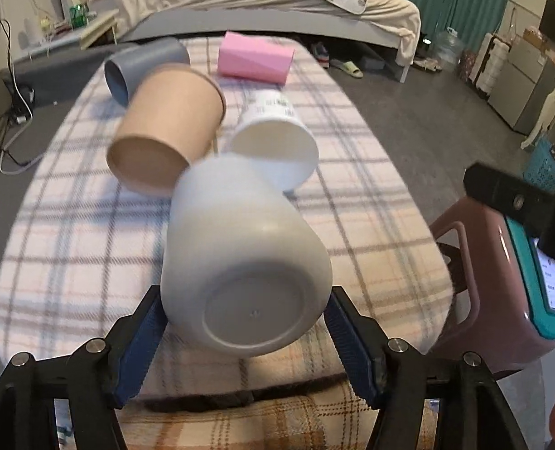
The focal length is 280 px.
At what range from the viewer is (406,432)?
0.046 metres

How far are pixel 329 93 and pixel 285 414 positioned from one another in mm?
372

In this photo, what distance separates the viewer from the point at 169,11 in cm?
105.1

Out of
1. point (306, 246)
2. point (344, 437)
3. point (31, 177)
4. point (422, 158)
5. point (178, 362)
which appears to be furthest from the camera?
point (422, 158)

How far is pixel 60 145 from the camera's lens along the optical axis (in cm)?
24.6

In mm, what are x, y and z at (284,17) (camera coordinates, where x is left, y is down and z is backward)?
(-74, -1118, -1203)

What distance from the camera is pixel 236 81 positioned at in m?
0.350

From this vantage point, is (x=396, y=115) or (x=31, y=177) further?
(x=396, y=115)

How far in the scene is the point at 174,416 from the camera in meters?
0.137

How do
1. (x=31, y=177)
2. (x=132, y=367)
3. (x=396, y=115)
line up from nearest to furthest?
(x=132, y=367)
(x=31, y=177)
(x=396, y=115)

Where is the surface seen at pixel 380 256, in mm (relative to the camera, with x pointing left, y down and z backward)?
(-82, 25, -211)

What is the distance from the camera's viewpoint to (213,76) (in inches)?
13.96

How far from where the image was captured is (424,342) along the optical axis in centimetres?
17.7

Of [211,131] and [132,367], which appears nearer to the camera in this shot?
[132,367]

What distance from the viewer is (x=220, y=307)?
91mm

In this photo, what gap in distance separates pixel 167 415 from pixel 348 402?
4.46 inches

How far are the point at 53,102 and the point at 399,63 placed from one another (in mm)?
1887

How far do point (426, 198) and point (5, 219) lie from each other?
1.330 m

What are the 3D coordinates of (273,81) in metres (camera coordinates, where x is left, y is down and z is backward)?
(0.001, -0.198, -0.349)

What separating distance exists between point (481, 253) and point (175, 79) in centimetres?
46.0

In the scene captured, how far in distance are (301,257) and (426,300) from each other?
157 millimetres

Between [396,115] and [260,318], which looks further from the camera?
[396,115]

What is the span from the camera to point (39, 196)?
0.201m
